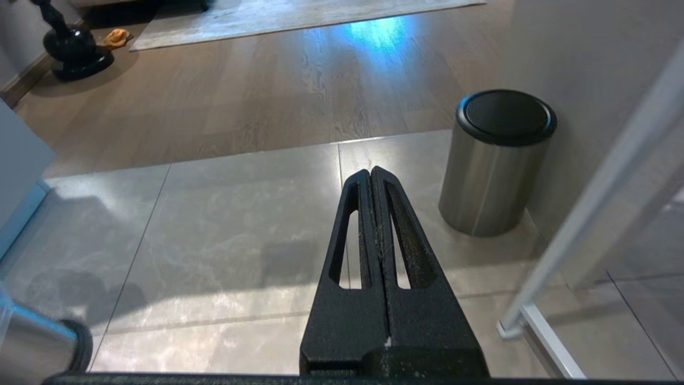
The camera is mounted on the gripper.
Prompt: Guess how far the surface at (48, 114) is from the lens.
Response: About 150.5 centimeters.

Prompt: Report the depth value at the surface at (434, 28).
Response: About 170.9 centimeters.

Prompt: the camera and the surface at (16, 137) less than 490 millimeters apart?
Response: Nope.

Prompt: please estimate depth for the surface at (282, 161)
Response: About 115.9 centimeters.

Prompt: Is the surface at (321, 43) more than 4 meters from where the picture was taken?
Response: Nope.

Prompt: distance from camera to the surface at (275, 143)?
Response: About 122.6 centimeters.

